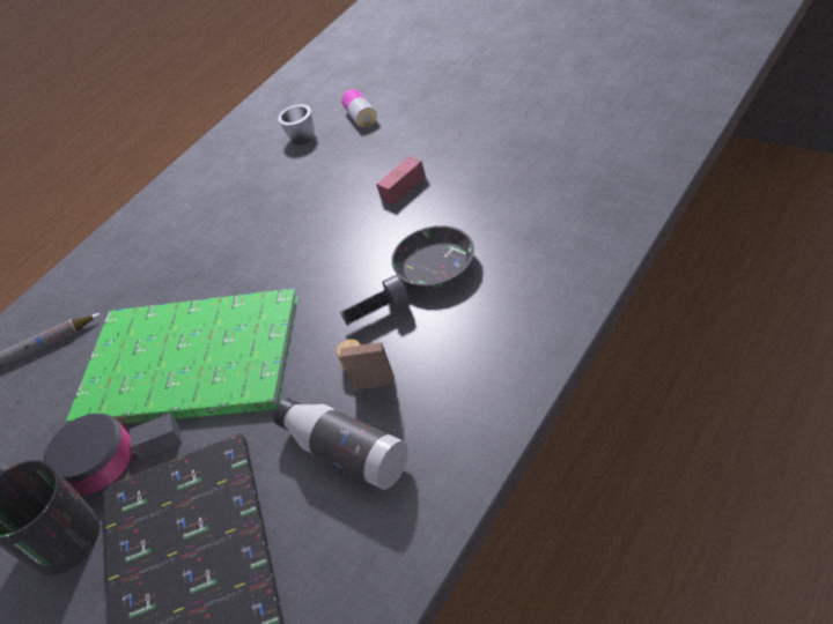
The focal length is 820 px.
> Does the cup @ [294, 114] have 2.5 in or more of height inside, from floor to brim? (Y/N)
N
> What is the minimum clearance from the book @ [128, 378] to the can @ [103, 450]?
0.2 in
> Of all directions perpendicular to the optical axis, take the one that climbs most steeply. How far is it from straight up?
46 degrees
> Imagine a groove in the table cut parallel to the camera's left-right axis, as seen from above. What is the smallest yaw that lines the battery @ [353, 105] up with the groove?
65 degrees
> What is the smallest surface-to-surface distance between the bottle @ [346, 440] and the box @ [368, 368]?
1.7 in
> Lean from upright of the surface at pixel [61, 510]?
1 degree
